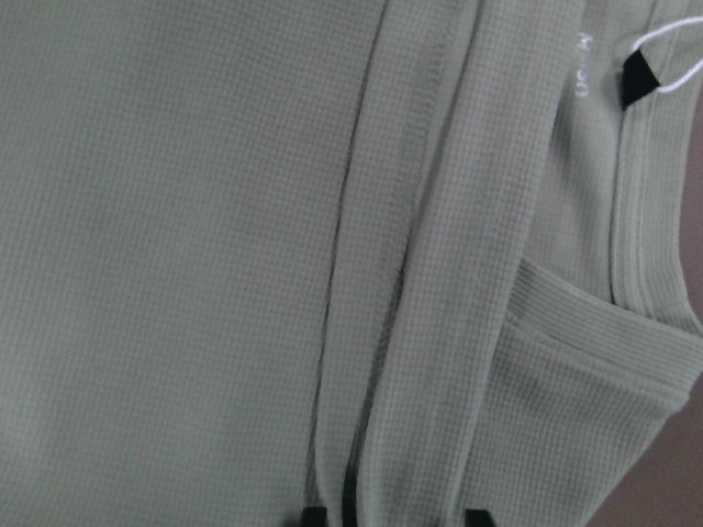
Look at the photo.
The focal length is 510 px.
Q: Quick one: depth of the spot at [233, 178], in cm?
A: Around 15.6 cm.
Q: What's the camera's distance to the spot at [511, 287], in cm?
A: The camera is 16.0 cm from the spot at [511, 287].
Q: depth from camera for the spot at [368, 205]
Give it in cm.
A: Depth: 15.8 cm.
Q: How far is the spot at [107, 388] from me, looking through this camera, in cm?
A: The depth is 15.2 cm.
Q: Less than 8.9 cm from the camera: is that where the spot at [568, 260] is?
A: no
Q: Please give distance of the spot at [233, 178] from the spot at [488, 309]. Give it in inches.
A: Approximately 3.5 in.
